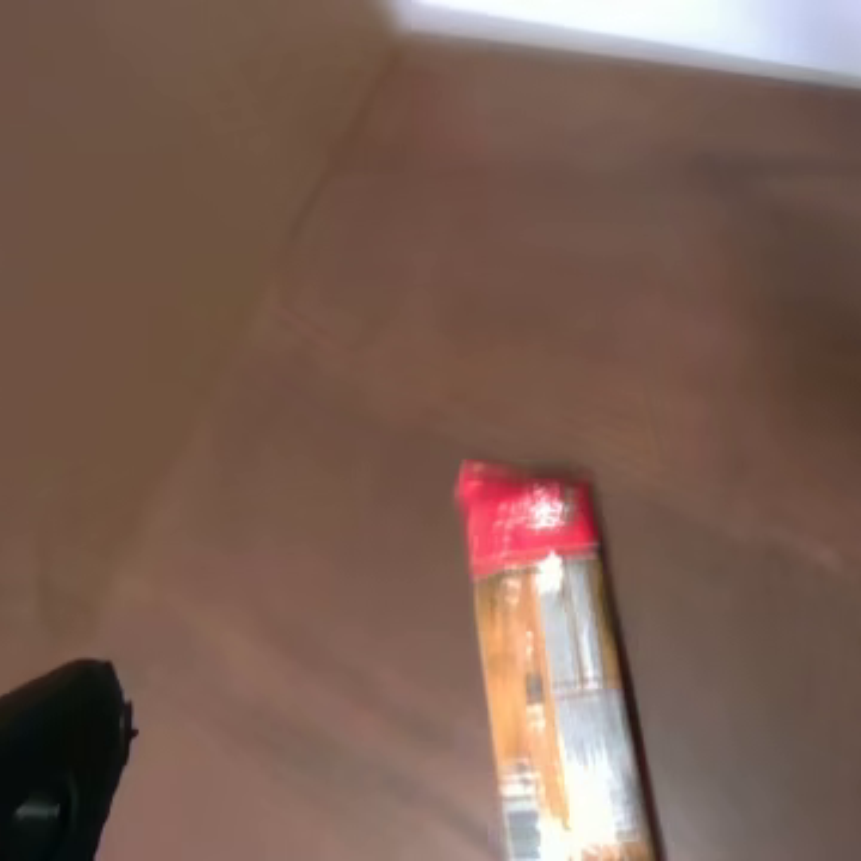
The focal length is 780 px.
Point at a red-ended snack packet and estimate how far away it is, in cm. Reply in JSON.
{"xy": [565, 752], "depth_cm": 45.7}
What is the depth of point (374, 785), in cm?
51.2
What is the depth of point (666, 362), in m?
0.552
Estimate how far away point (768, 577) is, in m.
0.487
